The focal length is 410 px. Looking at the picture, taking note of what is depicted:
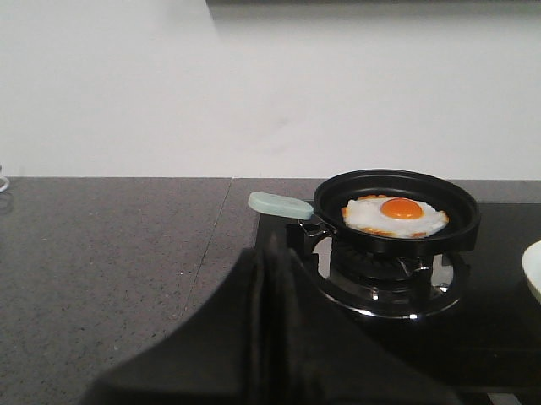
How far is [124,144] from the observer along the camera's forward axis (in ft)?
2.356

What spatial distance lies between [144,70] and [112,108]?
0.289 feet

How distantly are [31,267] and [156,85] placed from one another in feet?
1.074

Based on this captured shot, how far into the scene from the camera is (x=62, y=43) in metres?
0.644

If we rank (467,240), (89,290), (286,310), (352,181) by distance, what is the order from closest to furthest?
(286,310) < (467,240) < (89,290) < (352,181)

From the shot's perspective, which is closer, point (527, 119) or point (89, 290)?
point (89, 290)

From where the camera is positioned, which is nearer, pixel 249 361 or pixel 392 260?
pixel 249 361

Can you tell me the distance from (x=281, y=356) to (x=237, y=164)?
0.653 meters

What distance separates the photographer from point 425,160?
704 mm

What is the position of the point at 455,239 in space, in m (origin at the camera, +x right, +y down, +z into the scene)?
(0.163, 0.049, 0.370)

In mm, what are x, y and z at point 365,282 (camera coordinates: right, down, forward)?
(96, 100, 423)

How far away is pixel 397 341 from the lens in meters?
0.369

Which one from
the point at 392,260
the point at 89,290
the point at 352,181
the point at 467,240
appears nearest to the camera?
the point at 467,240

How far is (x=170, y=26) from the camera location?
0.628 meters

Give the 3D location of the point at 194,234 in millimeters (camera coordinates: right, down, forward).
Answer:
(-102, 69, 556)

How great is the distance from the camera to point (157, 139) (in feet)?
2.332

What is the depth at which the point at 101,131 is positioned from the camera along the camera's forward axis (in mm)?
708

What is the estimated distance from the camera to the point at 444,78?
0.645 metres

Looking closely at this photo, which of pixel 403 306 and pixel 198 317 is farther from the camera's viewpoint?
pixel 403 306

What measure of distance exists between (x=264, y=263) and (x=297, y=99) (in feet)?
1.901

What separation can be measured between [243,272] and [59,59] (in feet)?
2.221

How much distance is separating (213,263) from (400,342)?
8.88 inches

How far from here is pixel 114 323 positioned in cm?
40.4
